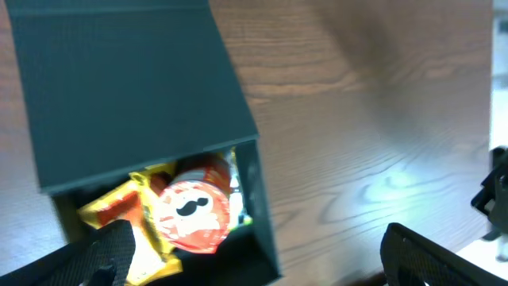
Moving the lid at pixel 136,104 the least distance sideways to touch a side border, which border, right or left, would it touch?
left

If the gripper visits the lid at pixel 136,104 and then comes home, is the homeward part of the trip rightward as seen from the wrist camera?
yes

